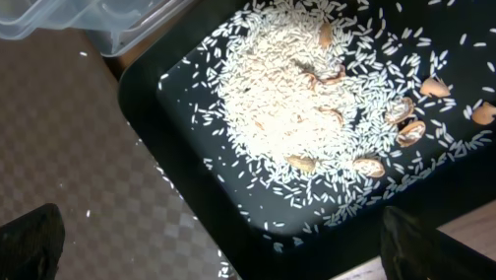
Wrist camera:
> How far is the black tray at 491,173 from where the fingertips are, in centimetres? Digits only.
18.1
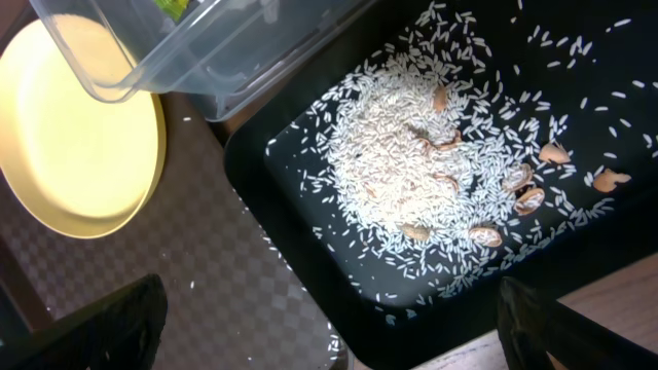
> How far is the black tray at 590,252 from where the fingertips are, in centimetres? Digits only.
17.6
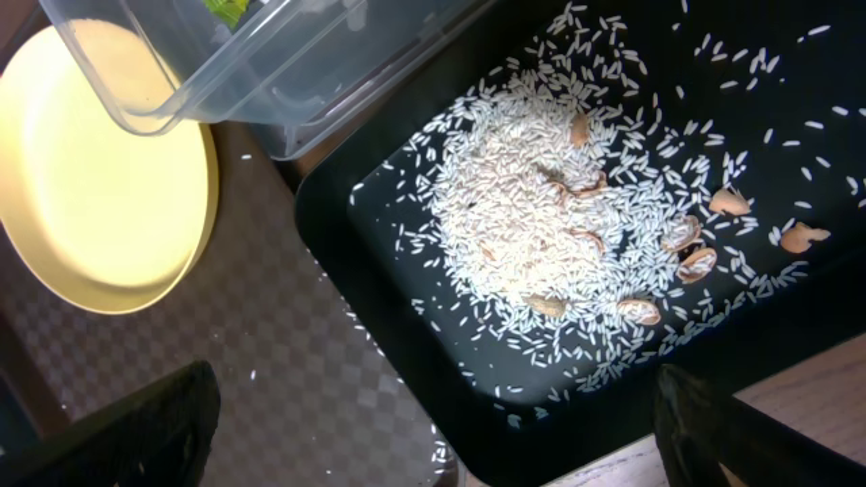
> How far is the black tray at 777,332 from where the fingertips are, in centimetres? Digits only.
17.6
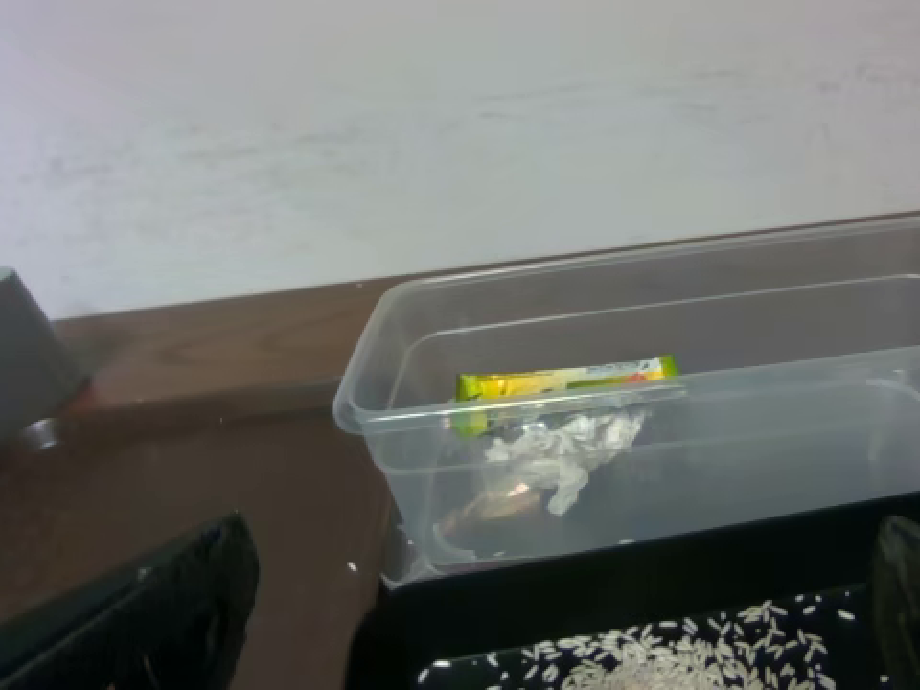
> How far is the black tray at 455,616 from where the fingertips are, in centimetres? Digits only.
18.0
